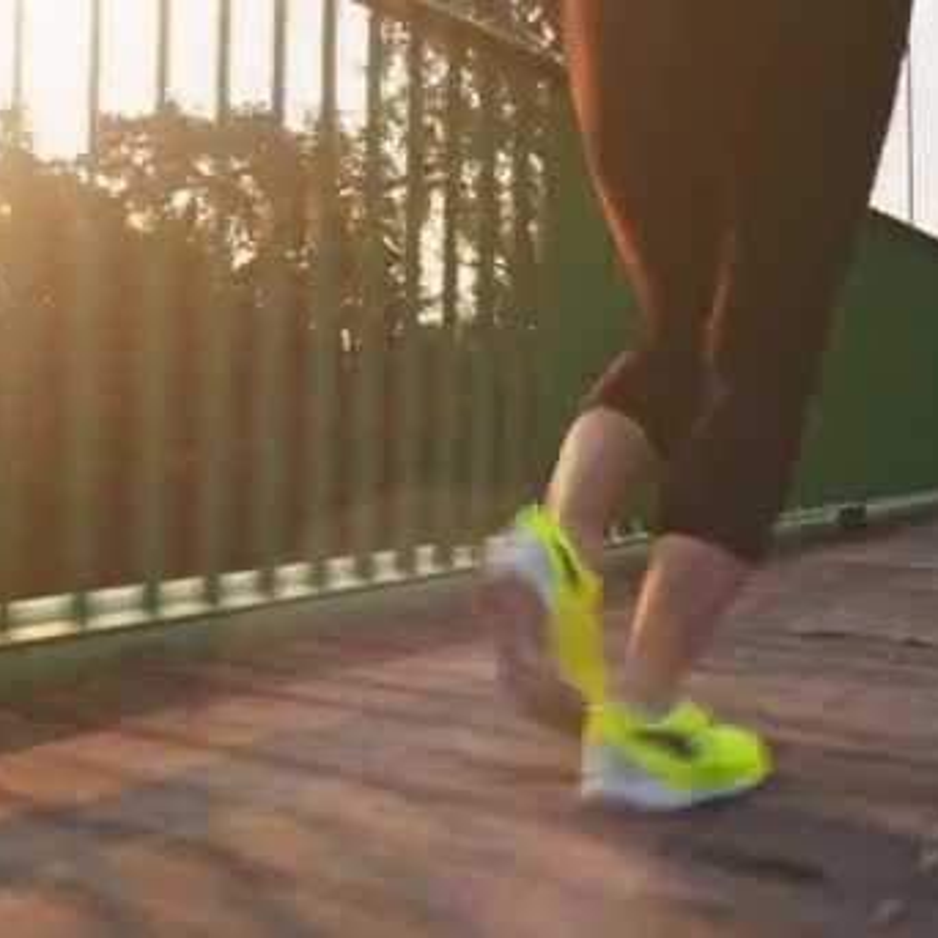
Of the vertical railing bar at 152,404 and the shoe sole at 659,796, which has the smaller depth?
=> the shoe sole
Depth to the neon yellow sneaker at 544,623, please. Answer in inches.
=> 82.5 inches
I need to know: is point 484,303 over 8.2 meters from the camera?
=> no
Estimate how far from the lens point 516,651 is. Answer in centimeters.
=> 212.8 centimeters
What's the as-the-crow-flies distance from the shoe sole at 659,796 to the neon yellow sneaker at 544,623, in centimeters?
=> 22.9 centimeters
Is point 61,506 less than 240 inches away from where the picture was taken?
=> yes
